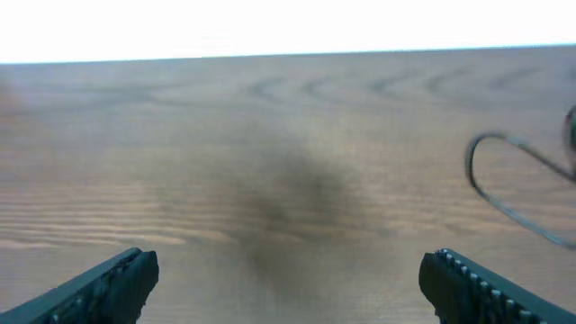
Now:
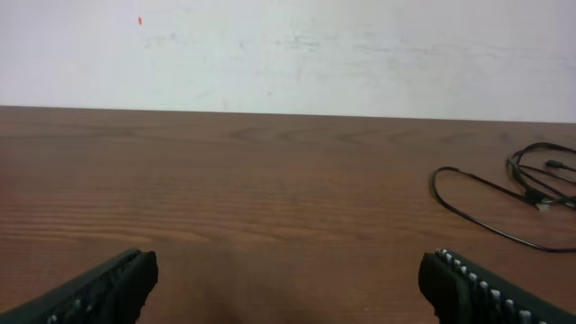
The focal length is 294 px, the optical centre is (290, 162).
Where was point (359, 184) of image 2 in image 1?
[388, 162]
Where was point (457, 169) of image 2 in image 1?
[504, 137]
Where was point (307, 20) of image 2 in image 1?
out of view
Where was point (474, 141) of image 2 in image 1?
[535, 84]
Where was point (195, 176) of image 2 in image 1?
[217, 157]
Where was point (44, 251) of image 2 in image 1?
[97, 256]
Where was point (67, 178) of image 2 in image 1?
[96, 166]
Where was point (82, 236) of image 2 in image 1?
[124, 238]
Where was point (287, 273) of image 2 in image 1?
[311, 277]
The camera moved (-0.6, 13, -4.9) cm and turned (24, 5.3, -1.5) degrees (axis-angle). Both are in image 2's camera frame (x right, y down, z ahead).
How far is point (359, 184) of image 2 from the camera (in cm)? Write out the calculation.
Match in image 1: (388, 162)
Lens distortion: small
With the camera's turn undone = (388, 162) rotated by (-24, -5.3, 1.5) degrees = (364, 294)
Parallax in y = 294 − 184 = 110 px
Pixels from centre = 294 − 162 = 132 px
Depth = (focal length × move down − pixels from centre × move ahead) ÷ parallax = (294 × 13 − 132 × (-4.9)) ÷ 110 = (3822 − (-646.8)) ÷ 110 = 4468.8 ÷ 110 = 40.6 cm
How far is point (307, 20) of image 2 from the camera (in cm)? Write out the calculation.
Match in image 1: out of view, so can't triangulate
Depth ≈ 54.0 cm
